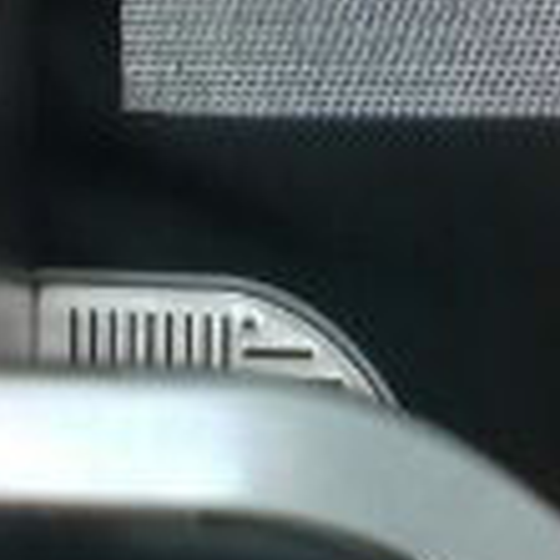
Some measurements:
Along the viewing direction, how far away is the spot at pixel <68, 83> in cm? Approx. 39.0 centimeters.
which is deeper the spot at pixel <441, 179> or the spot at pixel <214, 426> The spot at pixel <441, 179>.
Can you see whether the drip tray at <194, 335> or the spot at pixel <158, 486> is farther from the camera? The drip tray at <194, 335>.
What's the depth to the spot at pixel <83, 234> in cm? Approx. 38.5 centimeters.
